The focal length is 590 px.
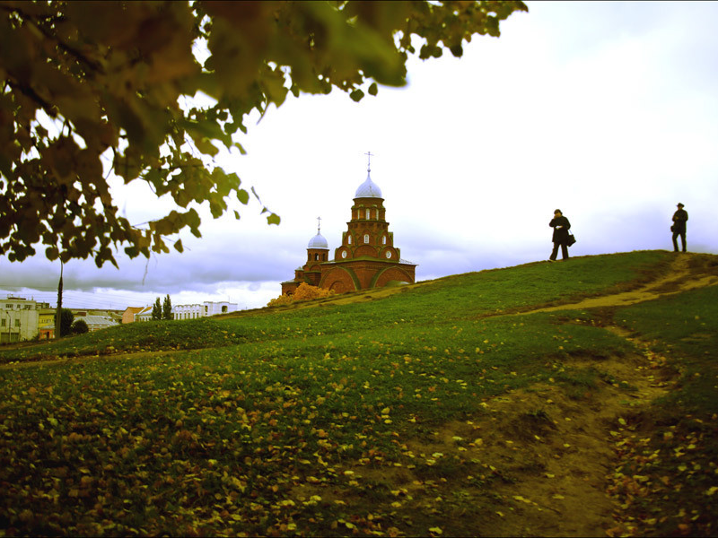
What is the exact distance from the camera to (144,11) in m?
2.17

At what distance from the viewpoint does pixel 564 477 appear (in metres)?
5.62

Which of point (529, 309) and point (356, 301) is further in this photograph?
point (356, 301)

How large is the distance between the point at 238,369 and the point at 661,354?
227 inches

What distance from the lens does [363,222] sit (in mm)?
56250

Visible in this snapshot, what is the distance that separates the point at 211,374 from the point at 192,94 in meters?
6.83

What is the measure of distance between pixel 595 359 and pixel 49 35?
27.6 feet

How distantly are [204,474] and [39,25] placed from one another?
3830 mm

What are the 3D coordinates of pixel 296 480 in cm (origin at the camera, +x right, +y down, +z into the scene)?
(-57, 194, 543)

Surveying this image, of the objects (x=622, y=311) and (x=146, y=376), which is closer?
(x=146, y=376)

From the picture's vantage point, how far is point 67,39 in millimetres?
4134

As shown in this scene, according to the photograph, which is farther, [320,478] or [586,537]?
[320,478]

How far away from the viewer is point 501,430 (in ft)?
21.5

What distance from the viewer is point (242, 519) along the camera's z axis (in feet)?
15.6

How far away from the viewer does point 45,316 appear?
58.1 ft

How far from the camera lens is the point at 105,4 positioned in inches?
77.1

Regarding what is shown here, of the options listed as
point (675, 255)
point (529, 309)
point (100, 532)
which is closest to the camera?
point (100, 532)

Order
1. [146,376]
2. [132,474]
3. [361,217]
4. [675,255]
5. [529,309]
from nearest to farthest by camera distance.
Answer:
1. [132,474]
2. [146,376]
3. [529,309]
4. [675,255]
5. [361,217]

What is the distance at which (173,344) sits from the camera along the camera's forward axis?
13842 mm

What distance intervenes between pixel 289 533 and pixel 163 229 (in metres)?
2.50

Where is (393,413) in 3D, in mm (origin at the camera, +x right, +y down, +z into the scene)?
(409, 1713, 6975)

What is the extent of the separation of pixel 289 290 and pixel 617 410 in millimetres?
56330

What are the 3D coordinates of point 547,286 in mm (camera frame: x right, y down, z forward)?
(6128, 570, 19073)
